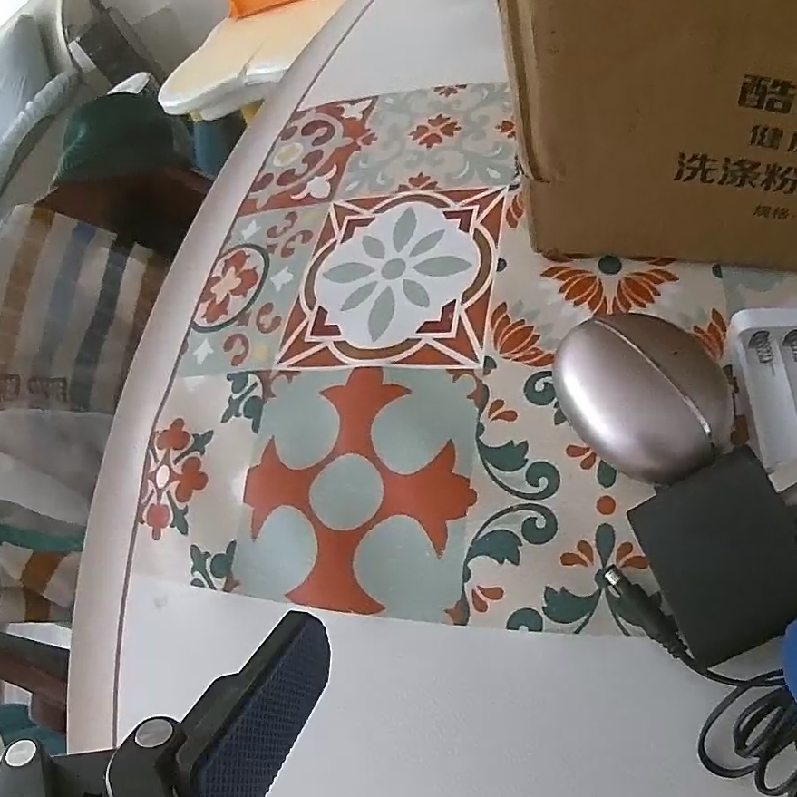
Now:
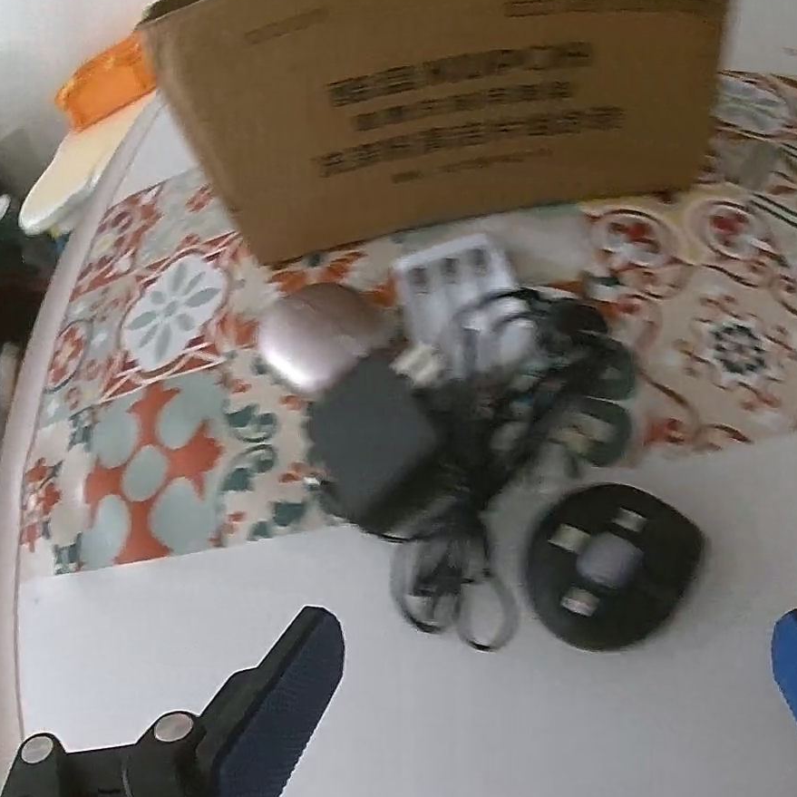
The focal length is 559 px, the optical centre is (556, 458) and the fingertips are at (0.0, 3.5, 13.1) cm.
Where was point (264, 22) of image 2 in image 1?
out of view
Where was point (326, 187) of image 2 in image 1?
[675, 191]
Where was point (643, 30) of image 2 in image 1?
out of view
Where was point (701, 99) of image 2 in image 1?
out of view
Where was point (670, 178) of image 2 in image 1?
out of view
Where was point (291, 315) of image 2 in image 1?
[610, 350]
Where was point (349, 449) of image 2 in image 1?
[708, 576]
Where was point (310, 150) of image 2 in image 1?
[680, 142]
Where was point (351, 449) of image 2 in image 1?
[711, 576]
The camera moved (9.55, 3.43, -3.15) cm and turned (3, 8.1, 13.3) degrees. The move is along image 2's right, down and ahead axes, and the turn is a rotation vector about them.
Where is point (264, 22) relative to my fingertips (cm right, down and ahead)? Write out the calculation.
Match in image 1: out of view, so can't triangulate
Depth ≈ 13.0 cm
Right of the camera ≈ -10.3 cm
Down from the camera ≈ -15.4 cm
From the fingertips = (right, down, depth) − fingertips = (-10.3, -15.4, 13.0) − (0.0, 3.5, 13.1) = (-10.3, -18.9, -0.1) cm
If I closed now, would that point be between the fingertips? no
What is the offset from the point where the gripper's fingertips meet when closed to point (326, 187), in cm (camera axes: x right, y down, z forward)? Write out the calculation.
Match in image 1: (675, 191)
Lens distortion: too large to triangulate
Depth ≈ 21.1 cm
Right of the camera ≈ -10.2 cm
Down from the camera ≈ -12.0 cm
From the fingertips = (right, down, depth) − fingertips = (-10.2, -12.0, 21.1) − (0.0, 3.5, 13.1) = (-10.2, -15.5, 8.0) cm
If I closed now, would that point be between the fingertips? no
